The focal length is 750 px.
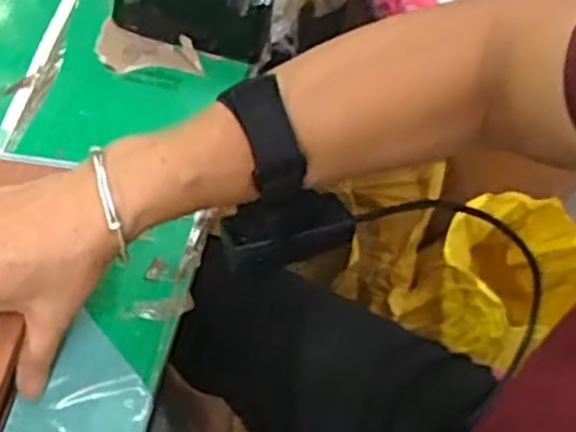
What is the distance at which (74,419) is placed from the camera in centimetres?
42.5

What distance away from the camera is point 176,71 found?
555 mm

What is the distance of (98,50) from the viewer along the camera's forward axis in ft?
1.818

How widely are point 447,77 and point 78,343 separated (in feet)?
0.829

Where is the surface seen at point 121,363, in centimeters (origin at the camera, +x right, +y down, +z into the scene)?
(-10.2, 9.0, 44.3)

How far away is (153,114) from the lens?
535mm

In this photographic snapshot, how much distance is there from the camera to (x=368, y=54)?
0.378 m

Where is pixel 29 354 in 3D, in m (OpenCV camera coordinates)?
(-0.144, 0.077, 0.396)

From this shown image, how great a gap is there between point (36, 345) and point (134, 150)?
120mm

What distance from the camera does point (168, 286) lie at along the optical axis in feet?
1.560

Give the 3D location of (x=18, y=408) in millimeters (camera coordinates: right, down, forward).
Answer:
(-159, 113, 416)

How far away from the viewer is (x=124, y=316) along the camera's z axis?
1.504 feet

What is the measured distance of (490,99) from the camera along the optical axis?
0.388 m

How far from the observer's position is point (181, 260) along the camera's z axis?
48.5cm
